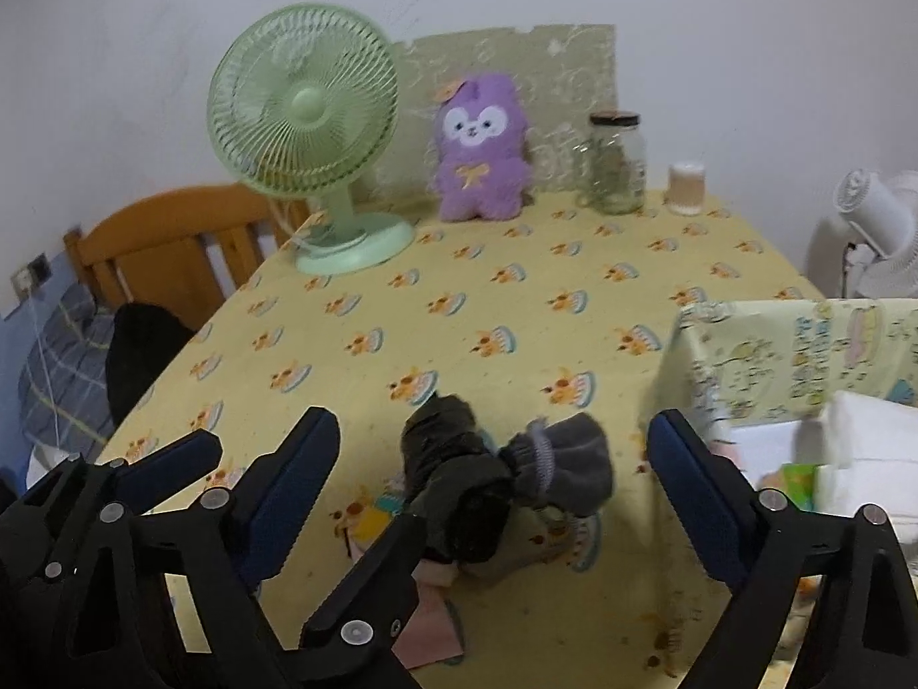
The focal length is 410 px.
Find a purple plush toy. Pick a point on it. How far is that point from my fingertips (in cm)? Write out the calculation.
Where the fingertips would meet: pixel (495, 413), depth ≈ 12.9 cm
Purple plush toy: pixel (483, 175), depth ≈ 54.4 cm
Ahead = object depth - fingertip depth = 54.4 - 12.9 = 41.5 cm
Right of the fingertips ≈ -1.4 cm
Down from the fingertips ≈ -20.7 cm
Straight-line distance = sqrt(ahead^2 + right^2 + down^2) = sqrt(41.5^2 + (-1.4)^2 + (-20.7)^2) = 46.4 cm
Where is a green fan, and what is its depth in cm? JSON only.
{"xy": [301, 103], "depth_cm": 33.9}
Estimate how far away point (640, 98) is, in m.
0.568
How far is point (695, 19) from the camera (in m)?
0.483
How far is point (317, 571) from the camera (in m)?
0.174
